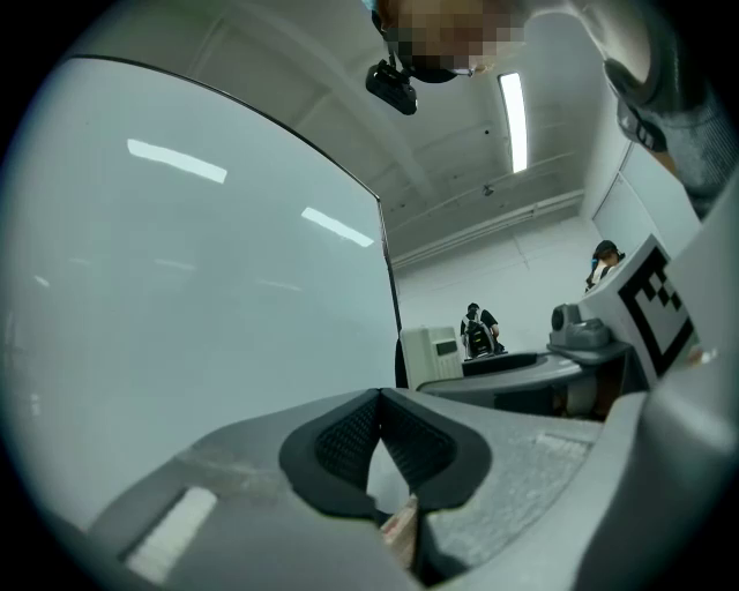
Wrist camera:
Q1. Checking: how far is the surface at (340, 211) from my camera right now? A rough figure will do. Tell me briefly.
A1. Around 0.5 m.

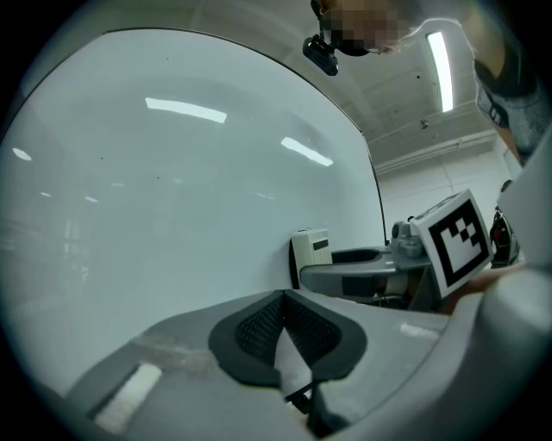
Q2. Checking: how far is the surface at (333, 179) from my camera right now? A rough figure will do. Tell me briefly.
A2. Around 0.3 m.

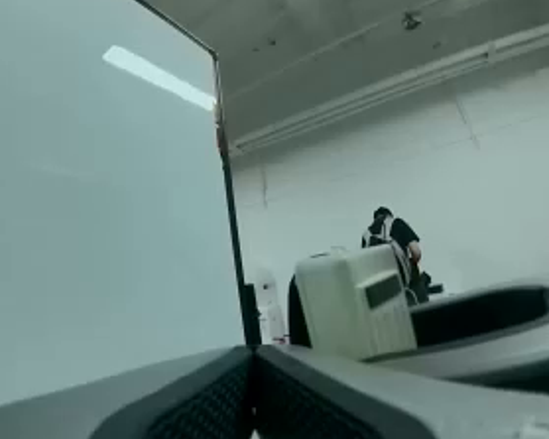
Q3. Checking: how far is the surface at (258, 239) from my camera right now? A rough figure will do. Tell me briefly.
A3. Around 4.0 m.

